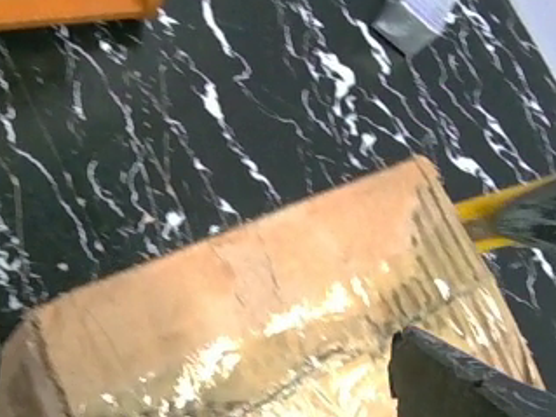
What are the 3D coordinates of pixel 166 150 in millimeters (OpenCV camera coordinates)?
(-77, -39, 464)

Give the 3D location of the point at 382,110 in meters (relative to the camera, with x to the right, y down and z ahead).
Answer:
(0.085, -0.080, 0.582)

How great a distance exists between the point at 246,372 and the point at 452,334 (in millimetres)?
81

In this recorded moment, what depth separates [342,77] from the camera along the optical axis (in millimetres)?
572

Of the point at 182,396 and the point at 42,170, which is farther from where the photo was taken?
the point at 42,170

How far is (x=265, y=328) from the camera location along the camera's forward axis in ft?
0.68

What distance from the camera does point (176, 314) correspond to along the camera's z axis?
0.19m

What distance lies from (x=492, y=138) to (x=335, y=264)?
1.489 feet

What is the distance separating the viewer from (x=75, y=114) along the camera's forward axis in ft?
1.44

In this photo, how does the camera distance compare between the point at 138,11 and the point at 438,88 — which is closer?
the point at 138,11

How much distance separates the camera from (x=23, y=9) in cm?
41.8

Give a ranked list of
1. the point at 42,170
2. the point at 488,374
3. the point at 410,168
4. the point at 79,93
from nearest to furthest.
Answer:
the point at 488,374
the point at 410,168
the point at 42,170
the point at 79,93

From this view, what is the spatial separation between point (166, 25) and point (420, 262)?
1.070 ft

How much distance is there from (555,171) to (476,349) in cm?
47.5

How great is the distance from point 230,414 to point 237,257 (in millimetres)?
48

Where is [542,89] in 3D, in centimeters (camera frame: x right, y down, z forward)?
(25.7, -11.5, 70.4)

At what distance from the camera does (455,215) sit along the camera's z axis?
26.3 cm

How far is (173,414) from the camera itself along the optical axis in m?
0.18

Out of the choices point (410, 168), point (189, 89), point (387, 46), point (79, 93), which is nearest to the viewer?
point (410, 168)

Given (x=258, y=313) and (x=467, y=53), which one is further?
(x=467, y=53)

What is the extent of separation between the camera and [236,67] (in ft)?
1.71

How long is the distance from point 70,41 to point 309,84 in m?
0.19

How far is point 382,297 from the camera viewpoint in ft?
0.76
